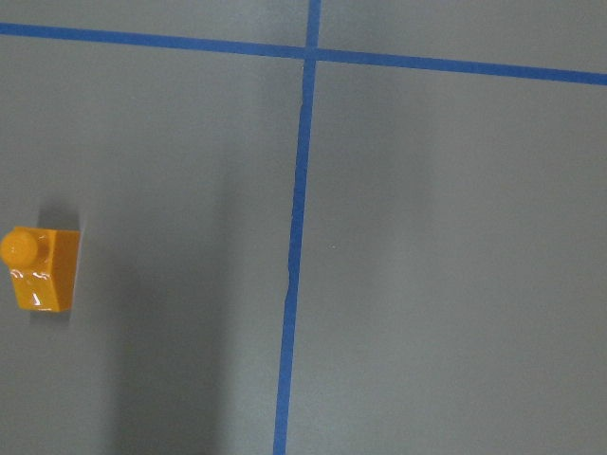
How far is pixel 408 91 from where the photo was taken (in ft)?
1.206

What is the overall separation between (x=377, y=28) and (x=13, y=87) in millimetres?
305

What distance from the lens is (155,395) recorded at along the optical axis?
0.351 metres

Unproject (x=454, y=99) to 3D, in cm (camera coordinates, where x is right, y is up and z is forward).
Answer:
(12.6, 10.7, 36.9)

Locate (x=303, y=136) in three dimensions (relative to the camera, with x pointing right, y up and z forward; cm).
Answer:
(-0.1, 7.5, 36.4)

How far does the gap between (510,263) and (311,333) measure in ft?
0.573

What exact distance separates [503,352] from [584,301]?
3.19 inches

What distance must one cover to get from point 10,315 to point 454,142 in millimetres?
389

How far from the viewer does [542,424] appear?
35.9 cm

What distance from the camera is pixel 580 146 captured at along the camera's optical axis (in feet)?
1.213

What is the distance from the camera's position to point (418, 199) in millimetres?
364

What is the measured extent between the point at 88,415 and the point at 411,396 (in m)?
0.259

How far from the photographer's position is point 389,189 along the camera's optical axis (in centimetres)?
36.4

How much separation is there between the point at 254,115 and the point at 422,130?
0.461ft

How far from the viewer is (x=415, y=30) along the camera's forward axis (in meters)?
0.370

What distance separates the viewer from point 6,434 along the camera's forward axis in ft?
1.135

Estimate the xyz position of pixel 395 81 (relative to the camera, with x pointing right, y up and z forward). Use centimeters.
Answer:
(7.6, 12.2, 36.8)

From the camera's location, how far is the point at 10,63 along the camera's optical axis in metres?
0.359
